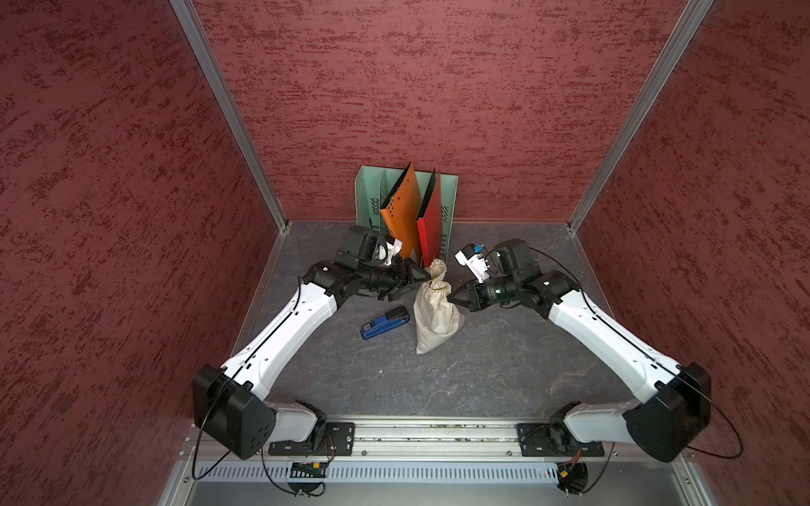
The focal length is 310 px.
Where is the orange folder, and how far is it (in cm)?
(403, 208), 93.3 cm
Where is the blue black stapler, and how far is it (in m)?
(398, 316), 0.940 m
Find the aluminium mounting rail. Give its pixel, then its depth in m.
(369, 439), 0.770 m
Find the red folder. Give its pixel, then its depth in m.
(429, 220), 0.841 m
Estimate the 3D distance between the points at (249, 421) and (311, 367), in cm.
48.8
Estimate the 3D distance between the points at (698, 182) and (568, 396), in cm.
62.5
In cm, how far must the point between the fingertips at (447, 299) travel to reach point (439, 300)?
2.3
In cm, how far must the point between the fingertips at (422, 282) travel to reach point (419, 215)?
19.4
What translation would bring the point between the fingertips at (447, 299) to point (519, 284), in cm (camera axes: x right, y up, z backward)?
12.2, 5.2, 15.4
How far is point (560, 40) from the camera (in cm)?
77.3
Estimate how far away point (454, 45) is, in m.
0.777
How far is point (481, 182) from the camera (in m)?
1.117
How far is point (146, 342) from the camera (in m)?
0.642
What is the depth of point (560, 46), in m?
0.785
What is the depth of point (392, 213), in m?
0.863
